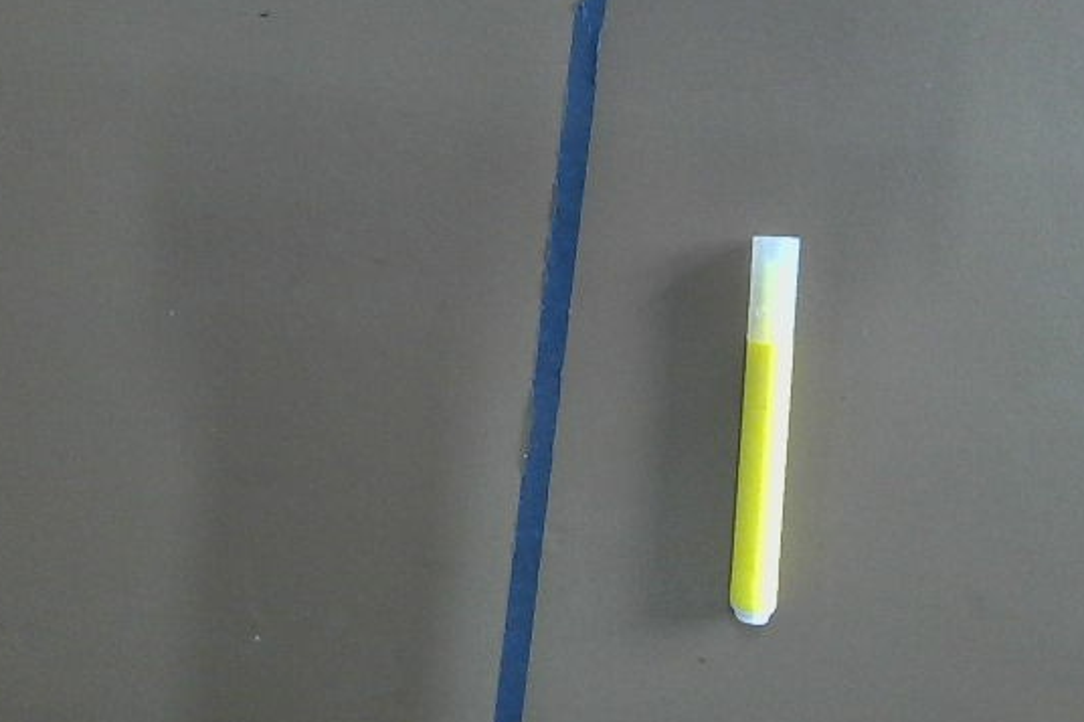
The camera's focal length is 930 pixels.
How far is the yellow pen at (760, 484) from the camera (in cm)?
31.8
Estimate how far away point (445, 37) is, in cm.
31.4
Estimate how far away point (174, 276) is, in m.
0.323
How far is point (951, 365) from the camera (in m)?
0.320
